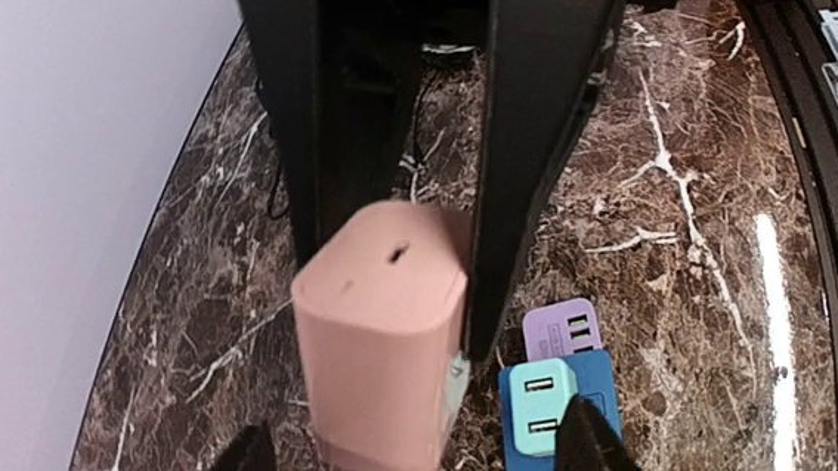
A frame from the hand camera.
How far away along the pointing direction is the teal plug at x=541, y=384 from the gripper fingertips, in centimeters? 7.9 centimeters
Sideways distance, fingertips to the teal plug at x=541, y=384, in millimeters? right: 67 millimeters
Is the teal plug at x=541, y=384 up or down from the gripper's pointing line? down
